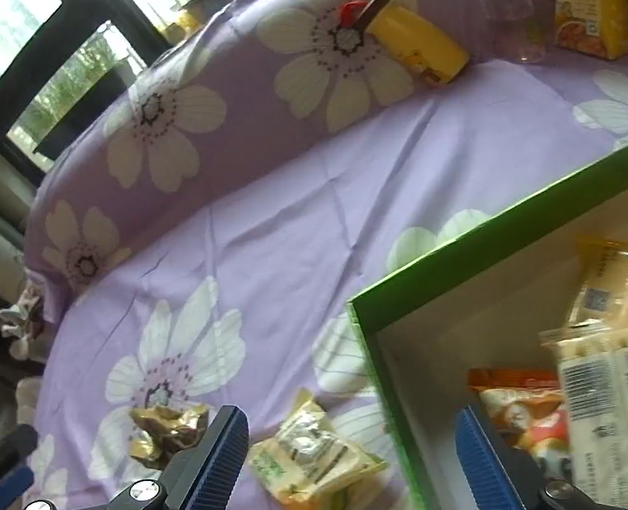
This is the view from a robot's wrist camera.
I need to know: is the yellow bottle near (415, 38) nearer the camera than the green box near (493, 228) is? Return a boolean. False
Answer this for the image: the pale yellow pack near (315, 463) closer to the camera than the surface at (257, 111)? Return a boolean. True
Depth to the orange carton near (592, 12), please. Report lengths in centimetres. The depth is 31.9 centimetres.
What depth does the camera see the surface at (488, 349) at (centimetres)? I'd say 22.4 centimetres.
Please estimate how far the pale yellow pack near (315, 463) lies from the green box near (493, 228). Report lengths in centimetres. About 16.9 centimetres.
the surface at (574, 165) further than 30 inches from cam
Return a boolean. False
